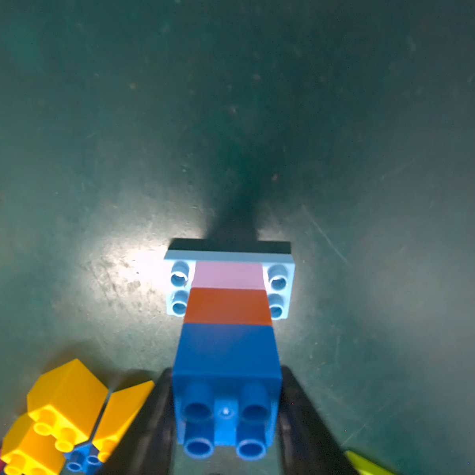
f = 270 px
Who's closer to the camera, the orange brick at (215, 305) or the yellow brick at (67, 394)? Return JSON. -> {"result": "orange brick"}
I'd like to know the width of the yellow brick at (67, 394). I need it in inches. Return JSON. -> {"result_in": 1.7}
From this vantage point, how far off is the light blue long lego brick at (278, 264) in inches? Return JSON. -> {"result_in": 5.0}
